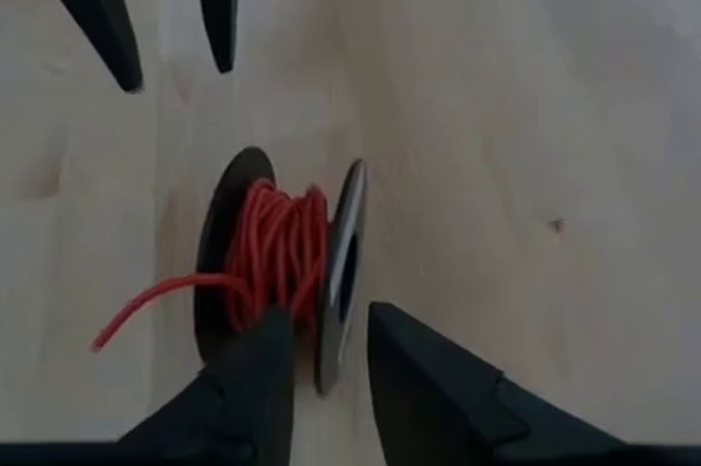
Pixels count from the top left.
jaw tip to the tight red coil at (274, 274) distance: 4.7 cm
